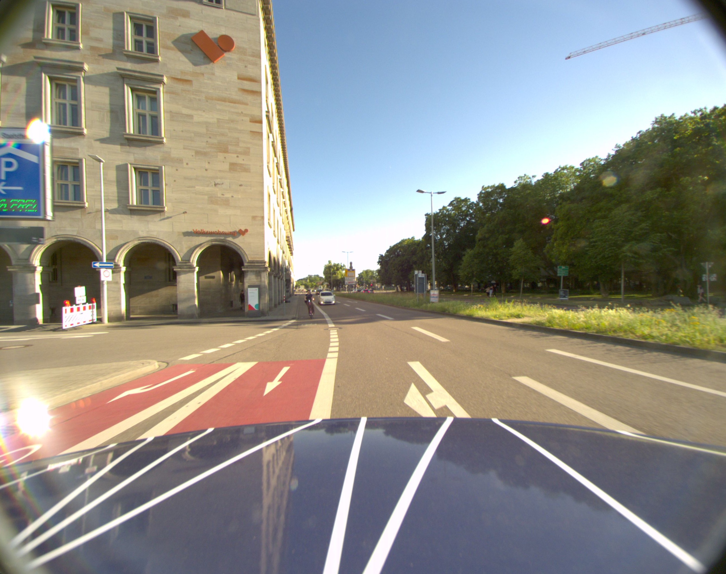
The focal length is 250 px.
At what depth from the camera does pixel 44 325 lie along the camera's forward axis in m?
13.4

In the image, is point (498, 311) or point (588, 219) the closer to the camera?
point (498, 311)

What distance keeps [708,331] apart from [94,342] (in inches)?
732

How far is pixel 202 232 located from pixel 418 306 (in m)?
14.6

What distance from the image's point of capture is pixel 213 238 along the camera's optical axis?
14.9 meters

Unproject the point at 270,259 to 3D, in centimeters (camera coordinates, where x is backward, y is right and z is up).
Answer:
(-1903, -700, 225)

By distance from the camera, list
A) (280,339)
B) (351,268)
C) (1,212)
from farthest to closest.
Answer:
(351,268) → (1,212) → (280,339)

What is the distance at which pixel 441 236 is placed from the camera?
175 ft

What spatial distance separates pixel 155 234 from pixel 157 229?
26cm

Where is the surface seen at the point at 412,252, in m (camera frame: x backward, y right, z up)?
(-65.46, 12.22, 9.48)

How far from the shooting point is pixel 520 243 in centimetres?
2979

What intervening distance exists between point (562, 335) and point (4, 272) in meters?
28.7

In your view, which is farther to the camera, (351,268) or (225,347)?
(351,268)

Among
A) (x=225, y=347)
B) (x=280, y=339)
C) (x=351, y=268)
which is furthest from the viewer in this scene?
(x=351, y=268)

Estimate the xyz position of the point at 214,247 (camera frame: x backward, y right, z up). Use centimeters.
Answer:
(-1573, -927, 263)

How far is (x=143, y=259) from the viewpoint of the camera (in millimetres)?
17058

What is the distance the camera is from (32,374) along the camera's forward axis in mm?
5674

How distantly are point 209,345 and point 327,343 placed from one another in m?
3.92

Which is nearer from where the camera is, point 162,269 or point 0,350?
point 0,350

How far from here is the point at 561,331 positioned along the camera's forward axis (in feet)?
24.6

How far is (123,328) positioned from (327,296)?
55.3 ft

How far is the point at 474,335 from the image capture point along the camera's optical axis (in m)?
8.62

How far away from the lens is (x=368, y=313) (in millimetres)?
17609
